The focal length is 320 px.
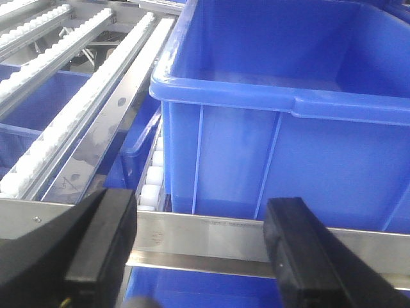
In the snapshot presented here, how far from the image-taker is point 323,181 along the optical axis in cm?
32.3

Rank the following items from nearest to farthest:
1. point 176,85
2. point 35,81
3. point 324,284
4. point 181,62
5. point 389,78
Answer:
point 324,284, point 176,85, point 181,62, point 389,78, point 35,81

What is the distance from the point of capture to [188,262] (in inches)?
13.91

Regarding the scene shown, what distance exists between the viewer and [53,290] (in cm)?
7.6

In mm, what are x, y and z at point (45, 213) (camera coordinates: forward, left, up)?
(334, 159, -75)

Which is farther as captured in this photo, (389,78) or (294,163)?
(389,78)

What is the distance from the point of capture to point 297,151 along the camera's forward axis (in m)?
0.296

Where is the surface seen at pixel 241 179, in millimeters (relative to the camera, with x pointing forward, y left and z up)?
(324, -44, -39)

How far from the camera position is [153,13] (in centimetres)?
113.4

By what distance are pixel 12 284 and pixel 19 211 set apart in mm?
312

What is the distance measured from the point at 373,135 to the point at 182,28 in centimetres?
24.9

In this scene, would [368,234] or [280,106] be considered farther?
[368,234]

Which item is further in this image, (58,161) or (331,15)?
(331,15)

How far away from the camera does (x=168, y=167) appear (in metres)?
0.341

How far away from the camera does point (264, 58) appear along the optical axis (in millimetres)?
710

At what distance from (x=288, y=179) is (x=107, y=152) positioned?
0.246 metres

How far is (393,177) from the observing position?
1.039 ft

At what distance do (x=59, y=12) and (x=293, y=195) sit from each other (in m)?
1.011

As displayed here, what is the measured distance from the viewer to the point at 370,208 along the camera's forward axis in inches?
13.52

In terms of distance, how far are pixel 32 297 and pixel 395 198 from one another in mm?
357

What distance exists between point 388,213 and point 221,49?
0.483m

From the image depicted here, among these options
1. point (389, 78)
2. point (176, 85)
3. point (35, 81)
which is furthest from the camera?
point (35, 81)

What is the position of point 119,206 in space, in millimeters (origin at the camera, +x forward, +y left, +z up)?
(108, 27, -22)
